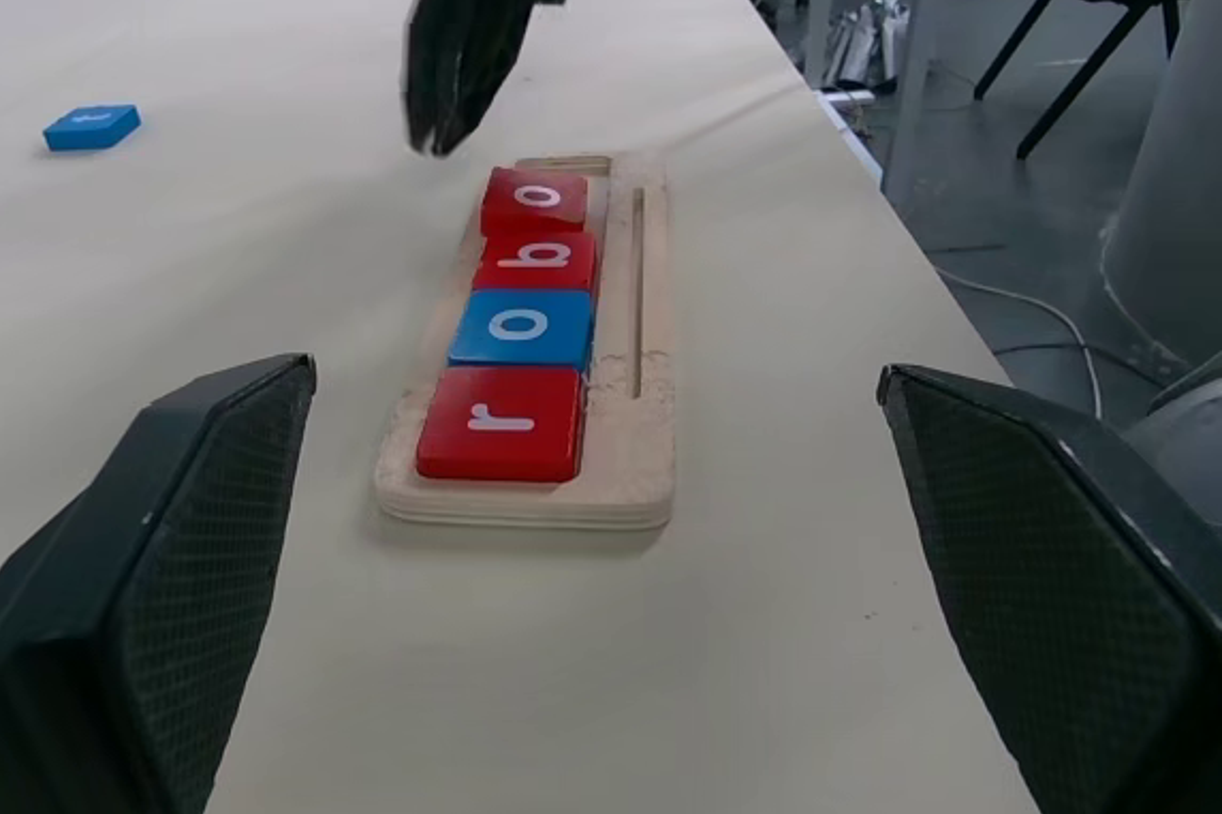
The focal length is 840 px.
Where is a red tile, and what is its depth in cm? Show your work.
Location: (503, 421)
Opposite edges: (426, 425), (580, 425)
Size in pixels = 580 - 426 = 154 px
True size: about 3.2 cm
Distance from the camera = focal length * true size / size in pixels = 840 * 3.2 / 154 = 17.5 cm
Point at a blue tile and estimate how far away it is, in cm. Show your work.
Location: (511, 330)
Opposite edges: (461, 326), (591, 330)
Size in pixels = sqrt((591 - 461)^2 + (330 - 326)^2) = 130 px
True size: about 3.2 cm
Distance from the camera = focal length * true size / size in pixels = 840 * 3.2 / 130 = 20.7 cm
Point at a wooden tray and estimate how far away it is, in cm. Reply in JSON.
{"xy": [620, 490], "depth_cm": 16.1}
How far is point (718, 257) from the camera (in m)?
0.244
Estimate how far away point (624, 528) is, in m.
0.160
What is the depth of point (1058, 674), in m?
0.069
